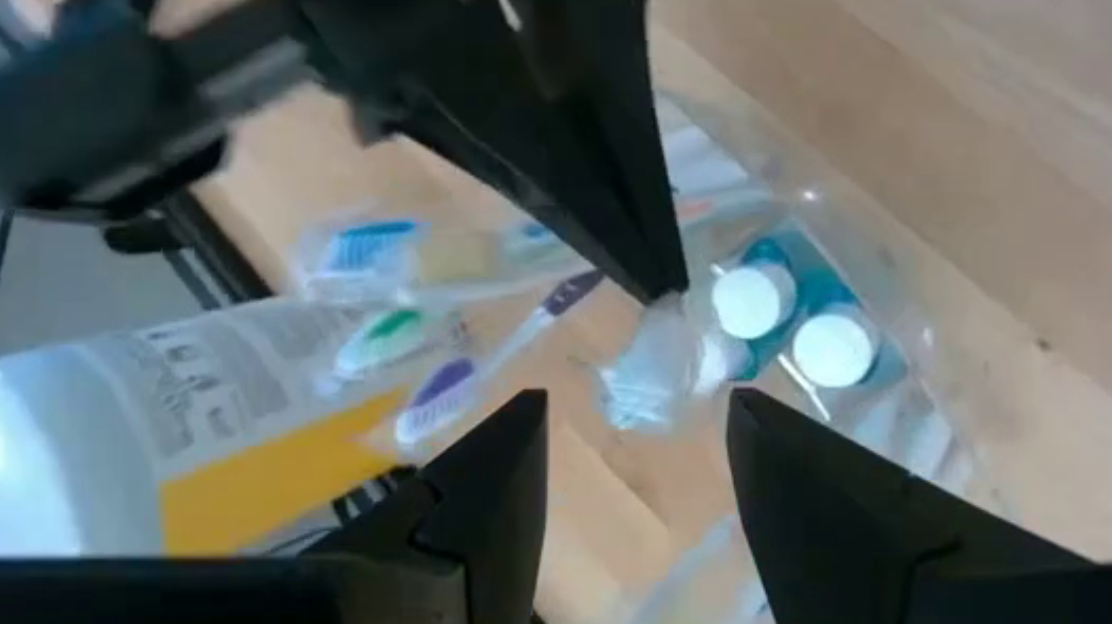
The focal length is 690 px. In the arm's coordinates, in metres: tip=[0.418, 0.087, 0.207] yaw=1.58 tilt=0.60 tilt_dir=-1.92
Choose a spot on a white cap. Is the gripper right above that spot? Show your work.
White cap: at (757, 288)
Spot straight below the gripper: (824, 299)
Error right in the image ~ -0.016 m
Error up in the image ~ 0.004 m
Image right, in the arm's axes = (cos(yaw), sin(yaw)) = (cos(1.58), sin(1.58)) = (-0.009, 1.000)
Image up, in the arm's axes = (-sin(yaw), cos(yaw)) = (-1.000, -0.009)
Move = error right * image right + error up * image up = -0.016 * (-0.009, 1.000) + 0.004 * (-1.000, -0.009) = (-0.004, -0.016) m
Goal = tip + move = (0.418, 0.087) + (-0.004, -0.016) = (0.414, 0.071) m
Distance to move = sqrt((-0.004)**2 + (-0.016)**2) = 0.016 m
Lined up (within 0.02 m)? 0.016 < 0.02, so yes
